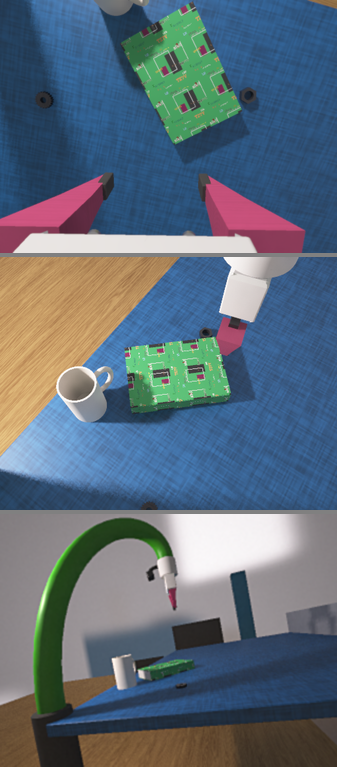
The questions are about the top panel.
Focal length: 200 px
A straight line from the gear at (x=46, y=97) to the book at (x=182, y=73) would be 253 mm long.
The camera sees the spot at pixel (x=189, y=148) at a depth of 395 mm.
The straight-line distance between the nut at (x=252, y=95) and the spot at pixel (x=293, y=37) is 120 mm.
